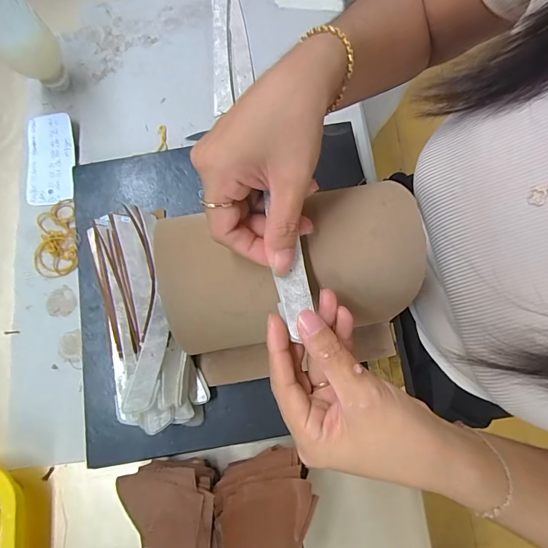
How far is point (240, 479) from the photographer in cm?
29.7

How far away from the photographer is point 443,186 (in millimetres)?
253

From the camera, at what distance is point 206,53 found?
45.4 cm

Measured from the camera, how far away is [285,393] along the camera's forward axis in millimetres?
215

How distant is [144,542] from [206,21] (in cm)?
54.5

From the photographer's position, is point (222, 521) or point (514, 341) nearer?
point (514, 341)

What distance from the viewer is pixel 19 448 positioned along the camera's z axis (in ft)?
1.17

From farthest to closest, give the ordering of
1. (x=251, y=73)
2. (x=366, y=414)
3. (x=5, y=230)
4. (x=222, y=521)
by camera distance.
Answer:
(x=251, y=73) > (x=5, y=230) > (x=222, y=521) > (x=366, y=414)

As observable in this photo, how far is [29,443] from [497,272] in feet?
1.39

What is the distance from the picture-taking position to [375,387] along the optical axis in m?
0.20

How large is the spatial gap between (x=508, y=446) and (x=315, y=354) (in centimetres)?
15.7

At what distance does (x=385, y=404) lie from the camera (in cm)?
20.3

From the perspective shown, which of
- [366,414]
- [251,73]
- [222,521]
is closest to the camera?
[366,414]

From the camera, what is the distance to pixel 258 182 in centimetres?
21.2

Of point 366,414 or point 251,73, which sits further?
point 251,73

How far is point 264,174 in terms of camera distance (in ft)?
0.69

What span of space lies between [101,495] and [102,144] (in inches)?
14.23

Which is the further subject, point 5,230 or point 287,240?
point 5,230

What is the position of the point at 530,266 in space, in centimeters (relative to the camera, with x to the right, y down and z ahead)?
(13.9, -0.4, 20.4)

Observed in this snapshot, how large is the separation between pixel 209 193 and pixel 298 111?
0.06m

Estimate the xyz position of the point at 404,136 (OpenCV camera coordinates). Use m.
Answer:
(0.426, -0.449, 1.226)

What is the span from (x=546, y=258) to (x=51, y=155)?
464 mm

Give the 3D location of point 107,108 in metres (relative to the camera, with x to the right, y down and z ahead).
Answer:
(-0.191, -0.190, 0.432)
